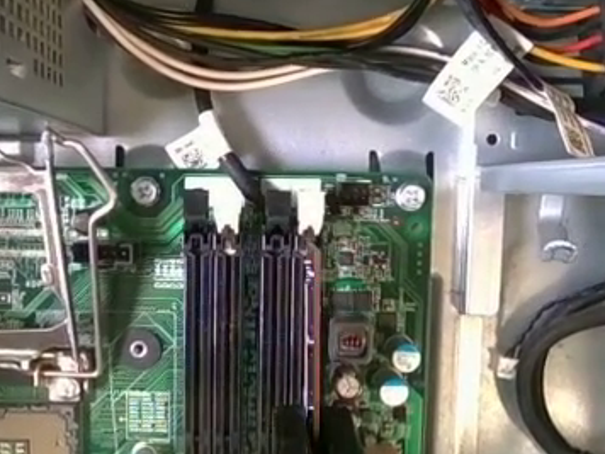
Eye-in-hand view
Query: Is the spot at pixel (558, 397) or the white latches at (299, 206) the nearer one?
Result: The white latches at (299, 206).
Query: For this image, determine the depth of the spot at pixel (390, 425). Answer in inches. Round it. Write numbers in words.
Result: Seven inches.
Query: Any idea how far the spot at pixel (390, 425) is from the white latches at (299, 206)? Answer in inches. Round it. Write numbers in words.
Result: Three inches.
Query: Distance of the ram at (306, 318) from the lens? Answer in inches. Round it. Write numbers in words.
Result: Seven inches.
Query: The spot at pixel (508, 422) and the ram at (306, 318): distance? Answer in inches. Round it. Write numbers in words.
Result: Three inches.
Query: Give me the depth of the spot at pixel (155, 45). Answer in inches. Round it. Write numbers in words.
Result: Seven inches.
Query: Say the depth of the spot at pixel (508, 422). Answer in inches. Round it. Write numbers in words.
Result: Eight inches.
